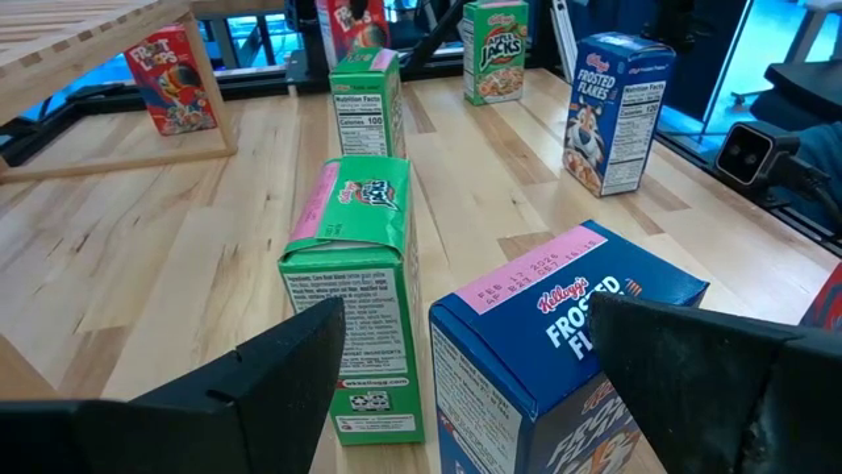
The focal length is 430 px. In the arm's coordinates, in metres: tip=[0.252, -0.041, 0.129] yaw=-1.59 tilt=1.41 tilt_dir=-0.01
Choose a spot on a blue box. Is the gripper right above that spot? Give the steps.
Blue box: pixel (566, 344)
Spot straight below the gripper: (464, 333)
Error right in the image: about 0.025 m
Error up in the image: about -0.006 m
Image right, in the arm's axes = (cos(yaw), sin(yaw)) = (cos(-1.59), sin(-1.59)) = (-0.019, -1.000)
Image up, in the arm's axes = (-sin(yaw), cos(yaw)) = (1.000, -0.019)
Move = error right * image right + error up * image up = 0.025 * (-0.019, -1.000) + (-0.006) * (1.000, -0.019) = (-0.006, -0.025) m
Target = tip + move = (0.252, -0.041) + (-0.006, -0.025) = (0.246, -0.066) m
Length of the move = sqrt((-0.006)^2 + (-0.025)^2) = 0.026 m
Lined up (within 0.02 m)? 0.026 >= 0.02, so no
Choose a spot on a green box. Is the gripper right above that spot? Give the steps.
Green box: pixel (355, 290)
Spot straight below the gripper: (464, 333)
Error right in the image: about -0.036 m
Error up in the image: about 0.036 m
Image right, in the arm's axes = (cos(yaw), sin(yaw)) = (cos(-1.59), sin(-1.59)) = (-0.019, -1.000)
Image up, in the arm's axes = (-sin(yaw), cos(yaw)) = (1.000, -0.019)
Move = error right * image right + error up * image up = -0.036 * (-0.019, -1.000) + 0.036 * (1.000, -0.019) = (0.037, 0.035) m
Target = tip + move = (0.252, -0.041) + (0.037, 0.035) = (0.289, -0.006) m
Length of the move = sqrt(0.037^2 + 0.035^2) = 0.051 m
Lined up (within 0.02 m)? 0.051 >= 0.02, so no
